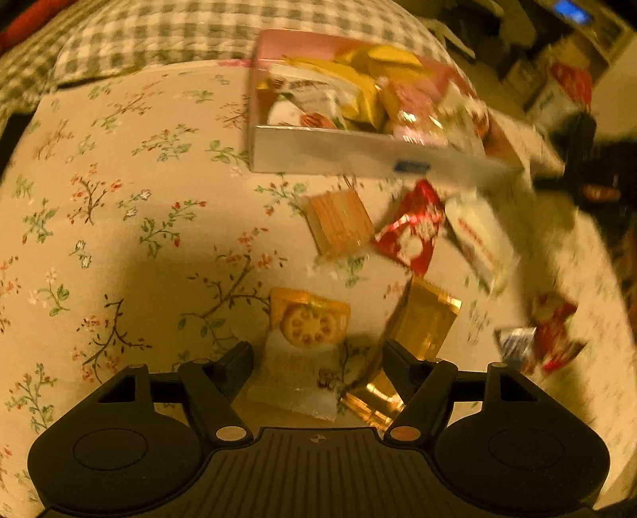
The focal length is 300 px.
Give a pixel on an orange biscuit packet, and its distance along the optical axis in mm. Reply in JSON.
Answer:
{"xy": [307, 331], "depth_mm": 172}

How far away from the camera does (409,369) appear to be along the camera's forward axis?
0.10 meters

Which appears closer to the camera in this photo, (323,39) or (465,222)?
(465,222)

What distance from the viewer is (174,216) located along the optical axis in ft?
0.59

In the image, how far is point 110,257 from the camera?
6.27 inches

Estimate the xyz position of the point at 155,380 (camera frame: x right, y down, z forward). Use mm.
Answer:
(-53, 34, 82)

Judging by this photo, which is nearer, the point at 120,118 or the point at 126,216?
the point at 126,216

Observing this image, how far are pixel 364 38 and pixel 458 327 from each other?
343mm

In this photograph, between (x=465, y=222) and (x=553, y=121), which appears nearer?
(x=465, y=222)

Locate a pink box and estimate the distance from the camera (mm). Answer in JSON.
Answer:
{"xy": [358, 154], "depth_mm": 203}

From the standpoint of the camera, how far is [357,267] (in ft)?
0.65

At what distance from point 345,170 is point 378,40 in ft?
0.75

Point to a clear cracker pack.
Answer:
(339, 221)

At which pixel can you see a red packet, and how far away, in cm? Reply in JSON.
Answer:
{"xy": [410, 227], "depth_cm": 18.9}

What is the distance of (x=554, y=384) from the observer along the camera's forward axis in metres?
0.19

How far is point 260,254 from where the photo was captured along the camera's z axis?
0.19 m

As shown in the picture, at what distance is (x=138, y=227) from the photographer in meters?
0.17

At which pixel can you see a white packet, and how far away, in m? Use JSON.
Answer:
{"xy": [482, 239], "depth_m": 0.212}

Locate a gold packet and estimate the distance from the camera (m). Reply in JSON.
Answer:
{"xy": [418, 331], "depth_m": 0.178}

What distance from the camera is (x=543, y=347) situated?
190 millimetres

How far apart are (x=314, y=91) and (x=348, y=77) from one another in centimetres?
5.4

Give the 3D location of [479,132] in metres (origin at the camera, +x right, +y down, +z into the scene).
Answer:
(0.168, -0.149, 0.252)
